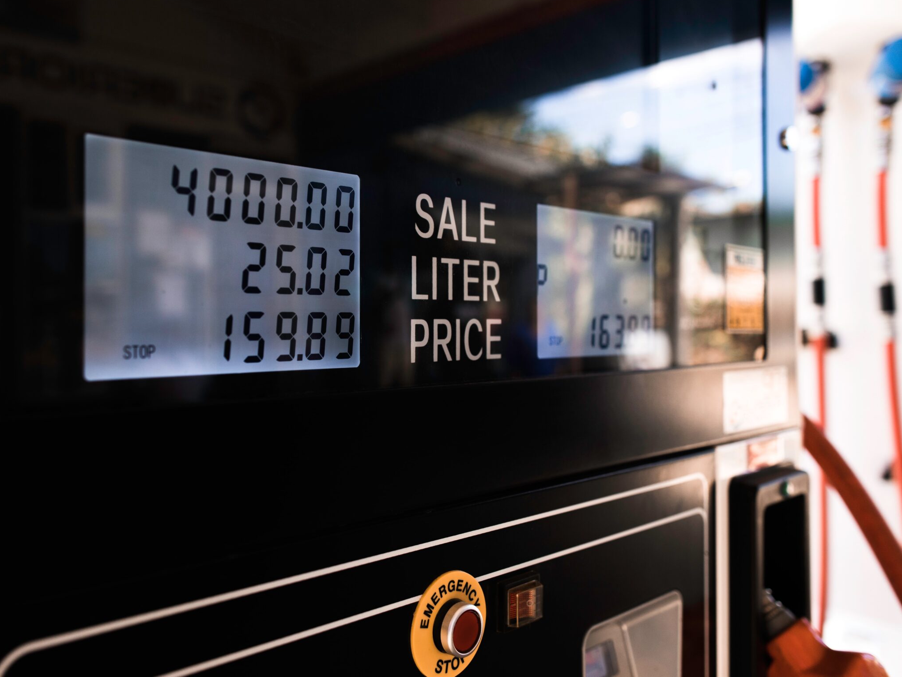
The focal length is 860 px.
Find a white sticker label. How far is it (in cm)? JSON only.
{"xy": [754, 399], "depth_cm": 72.1}
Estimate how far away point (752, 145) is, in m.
0.729
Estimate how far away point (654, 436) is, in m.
0.618
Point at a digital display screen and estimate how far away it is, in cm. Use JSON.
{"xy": [217, 264], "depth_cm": 42.0}
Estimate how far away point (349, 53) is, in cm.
47.3
